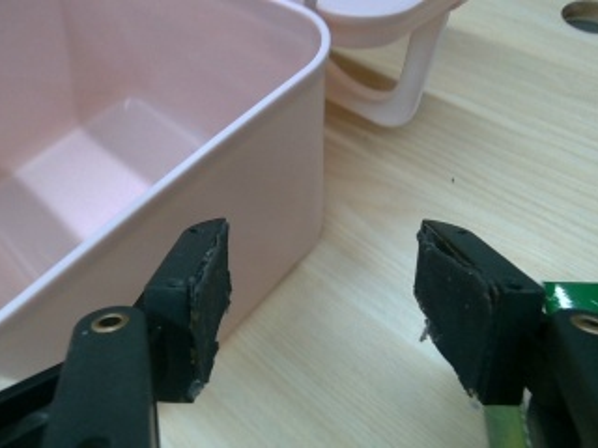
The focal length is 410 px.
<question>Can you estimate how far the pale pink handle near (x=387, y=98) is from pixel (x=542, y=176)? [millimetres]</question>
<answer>111 millimeters</answer>
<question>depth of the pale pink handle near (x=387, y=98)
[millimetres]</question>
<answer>246 millimeters</answer>
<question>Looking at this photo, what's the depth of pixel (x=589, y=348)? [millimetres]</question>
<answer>62 millimeters</answer>
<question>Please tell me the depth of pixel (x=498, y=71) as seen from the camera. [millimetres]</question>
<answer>312 millimeters</answer>
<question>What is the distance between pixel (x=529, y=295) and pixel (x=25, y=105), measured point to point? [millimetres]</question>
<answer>316 millimeters</answer>
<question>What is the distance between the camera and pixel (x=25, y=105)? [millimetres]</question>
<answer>269 millimeters</answer>
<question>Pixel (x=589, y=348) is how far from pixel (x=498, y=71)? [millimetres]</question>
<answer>304 millimeters</answer>
